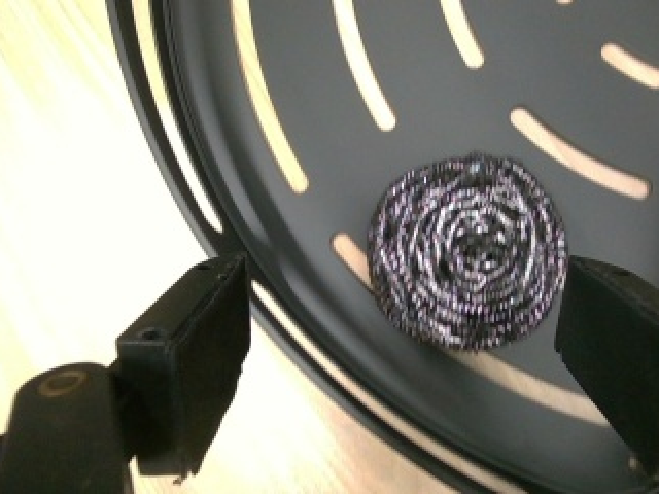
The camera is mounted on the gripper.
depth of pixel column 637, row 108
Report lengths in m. 0.155
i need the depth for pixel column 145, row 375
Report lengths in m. 0.066
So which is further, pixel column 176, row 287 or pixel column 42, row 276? pixel column 42, row 276
